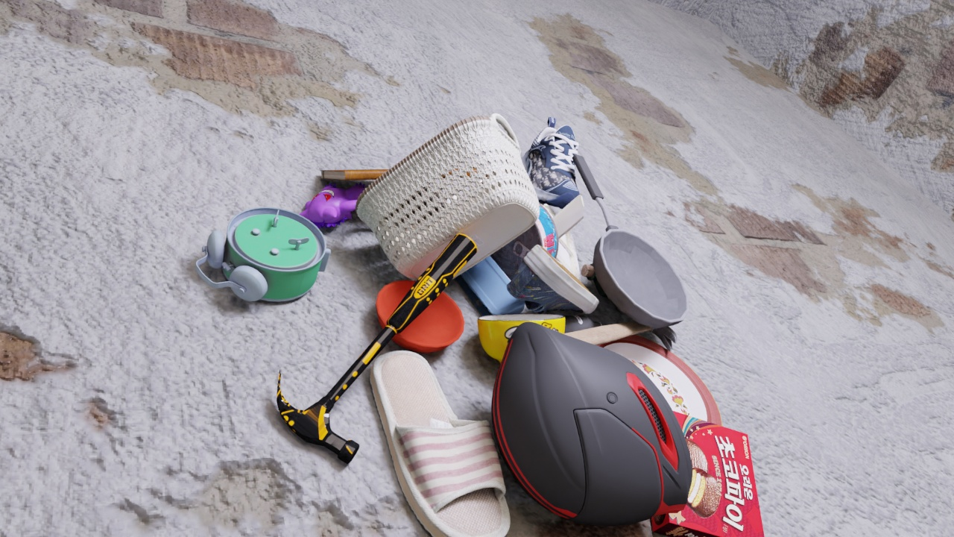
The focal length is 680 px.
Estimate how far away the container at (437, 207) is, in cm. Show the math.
Opposite edges: (381, 246), (521, 152)
Real size parallel to the image plane ≈ 23.8 cm
Apparent size = sqrt((521 - 381)^2 + (246 - 152)^2) = 169 px
Distance = focal length * real size / apparent size = 680 * 23.8 / 169 = 95.8 cm
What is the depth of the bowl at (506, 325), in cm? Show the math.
Opposite edges: (478, 335), (565, 331)
Real size parallel to the image plane ≈ 11.6 cm
Apparent size = sqrt((565 - 478)^2 + (335 - 331)^2) = 87 px
Distance = focal length * real size / apparent size = 680 * 11.6 / 87 = 90.7 cm
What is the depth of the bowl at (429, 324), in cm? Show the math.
Opposite edges: (377, 316), (463, 316)
Real size parallel to the image plane ≈ 11.3 cm
Apparent size = 463 - 377 = 86 px
Distance = focal length * real size / apparent size = 680 * 11.3 / 86 = 89.3 cm
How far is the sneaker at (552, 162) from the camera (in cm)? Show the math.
Opposite edges: (551, 117), (554, 206)
Real size parallel to the image plane ≈ 16.5 cm
Apparent size = sqrt((554 - 551)^2 + (206 - 117)^2) = 89 px
Distance = focal length * real size / apparent size = 680 * 16.5 / 89 = 126.1 cm
